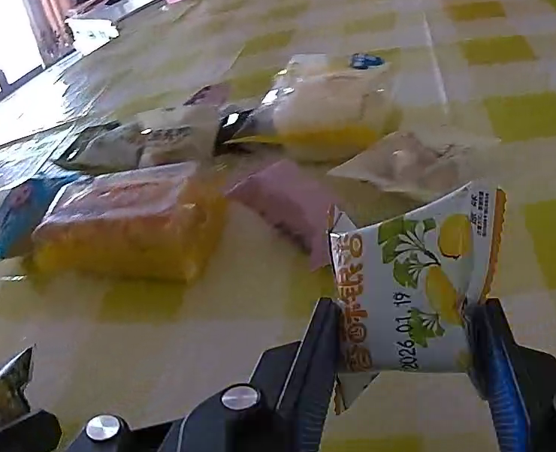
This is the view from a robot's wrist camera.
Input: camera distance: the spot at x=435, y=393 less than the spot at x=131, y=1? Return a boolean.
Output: true
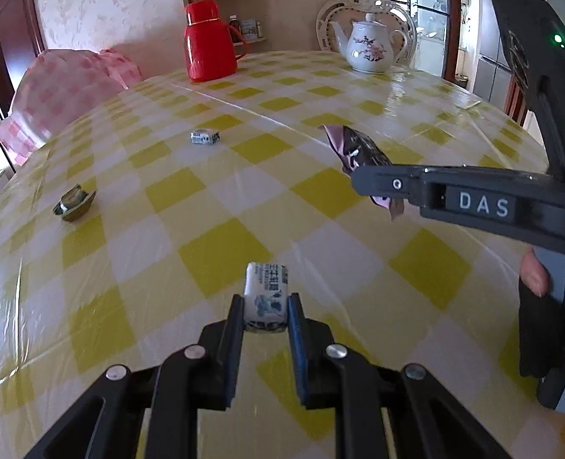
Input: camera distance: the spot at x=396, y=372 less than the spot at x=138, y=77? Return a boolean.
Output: true
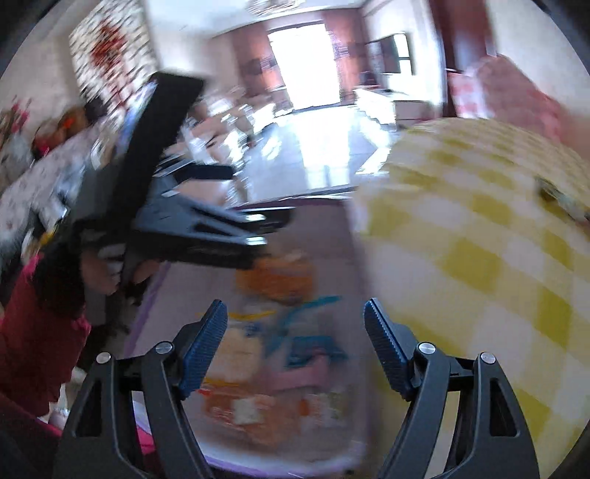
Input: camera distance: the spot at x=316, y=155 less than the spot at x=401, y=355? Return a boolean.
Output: false
